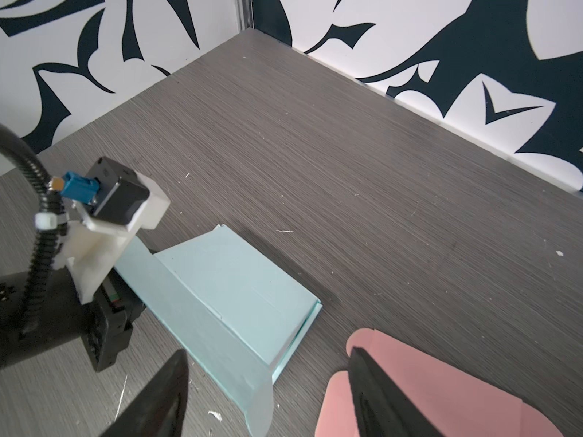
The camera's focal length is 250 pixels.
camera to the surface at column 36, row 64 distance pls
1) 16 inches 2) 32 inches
1
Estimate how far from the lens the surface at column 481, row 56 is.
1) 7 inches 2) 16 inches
2
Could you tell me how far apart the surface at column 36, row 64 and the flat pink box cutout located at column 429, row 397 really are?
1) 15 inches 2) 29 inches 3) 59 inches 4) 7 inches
2
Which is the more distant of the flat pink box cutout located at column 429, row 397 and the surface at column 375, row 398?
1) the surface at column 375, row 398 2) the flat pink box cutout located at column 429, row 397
2
